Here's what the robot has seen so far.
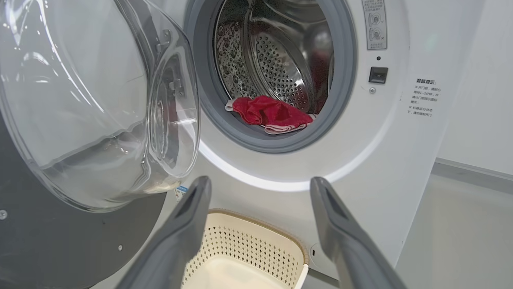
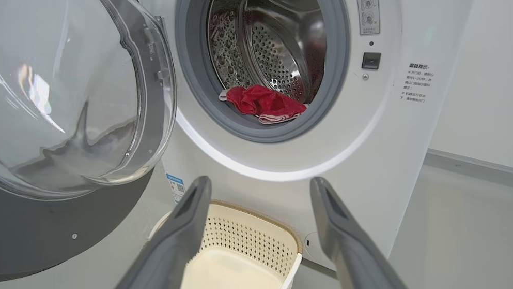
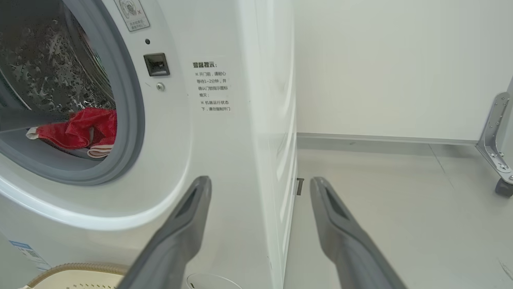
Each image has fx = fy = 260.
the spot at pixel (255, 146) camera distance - 10.4 inches
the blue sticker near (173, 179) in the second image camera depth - 27.0 inches
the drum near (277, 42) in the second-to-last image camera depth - 31.7 inches
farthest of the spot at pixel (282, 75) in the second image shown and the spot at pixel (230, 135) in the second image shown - The spot at pixel (282, 75) in the second image shown
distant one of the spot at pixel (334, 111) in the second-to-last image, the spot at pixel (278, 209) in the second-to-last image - The spot at pixel (278, 209) in the second-to-last image
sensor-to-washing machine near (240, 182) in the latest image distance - 11.4 inches
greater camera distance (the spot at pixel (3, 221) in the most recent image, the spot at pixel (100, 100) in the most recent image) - The spot at pixel (100, 100) in the most recent image
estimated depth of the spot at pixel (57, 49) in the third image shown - 24.0 inches
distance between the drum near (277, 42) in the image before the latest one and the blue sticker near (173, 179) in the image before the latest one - 19.8 inches
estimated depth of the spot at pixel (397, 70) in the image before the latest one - 13.1 inches
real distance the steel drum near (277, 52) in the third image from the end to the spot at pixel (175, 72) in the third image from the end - 20.8 inches
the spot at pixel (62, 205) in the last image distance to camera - 15.9 inches
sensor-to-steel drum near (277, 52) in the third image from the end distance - 32.4 inches
